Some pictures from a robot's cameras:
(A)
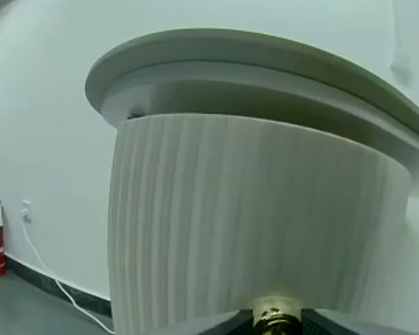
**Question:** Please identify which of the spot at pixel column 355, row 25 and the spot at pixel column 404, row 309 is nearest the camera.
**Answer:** The closer one is the spot at pixel column 404, row 309.

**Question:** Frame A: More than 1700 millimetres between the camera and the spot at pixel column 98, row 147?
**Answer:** no

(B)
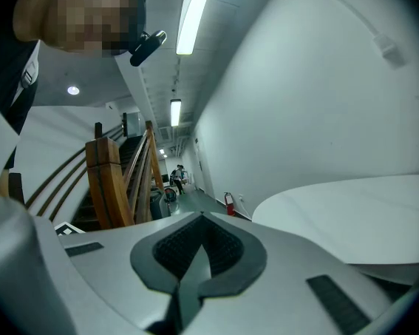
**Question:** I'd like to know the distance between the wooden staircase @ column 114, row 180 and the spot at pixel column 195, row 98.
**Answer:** About 2510 millimetres apart.

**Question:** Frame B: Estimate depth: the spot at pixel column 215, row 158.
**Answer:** Close to 2293 millimetres.

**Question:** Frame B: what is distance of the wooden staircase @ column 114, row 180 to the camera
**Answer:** About 477 millimetres from the camera.

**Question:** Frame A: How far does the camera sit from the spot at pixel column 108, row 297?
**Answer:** The spot at pixel column 108, row 297 sits about 850 millimetres away.

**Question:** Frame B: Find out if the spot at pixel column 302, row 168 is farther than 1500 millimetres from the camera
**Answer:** no

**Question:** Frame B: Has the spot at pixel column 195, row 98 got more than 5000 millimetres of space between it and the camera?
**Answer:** no

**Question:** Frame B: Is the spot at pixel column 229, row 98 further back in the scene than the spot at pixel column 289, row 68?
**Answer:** yes

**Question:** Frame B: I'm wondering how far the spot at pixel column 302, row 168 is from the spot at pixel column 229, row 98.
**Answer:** Somewhere around 1156 millimetres.

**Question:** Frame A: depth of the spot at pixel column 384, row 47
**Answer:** I'd estimate 646 millimetres.

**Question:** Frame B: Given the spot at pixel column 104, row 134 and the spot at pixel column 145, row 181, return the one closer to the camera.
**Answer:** The spot at pixel column 145, row 181 is closer to the camera.

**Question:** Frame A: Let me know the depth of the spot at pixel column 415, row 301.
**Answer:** 454 millimetres or so.

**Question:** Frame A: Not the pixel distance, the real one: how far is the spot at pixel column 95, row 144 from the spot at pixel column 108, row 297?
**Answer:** It's about 665 millimetres.

